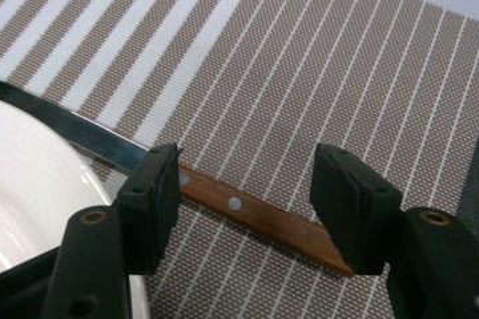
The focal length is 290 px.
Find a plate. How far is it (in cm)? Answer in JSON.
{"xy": [20, 182], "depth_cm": 10.6}
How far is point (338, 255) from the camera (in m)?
0.128
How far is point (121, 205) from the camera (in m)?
0.071
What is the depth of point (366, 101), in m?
0.153
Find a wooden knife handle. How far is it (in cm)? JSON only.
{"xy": [281, 226], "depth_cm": 13.1}
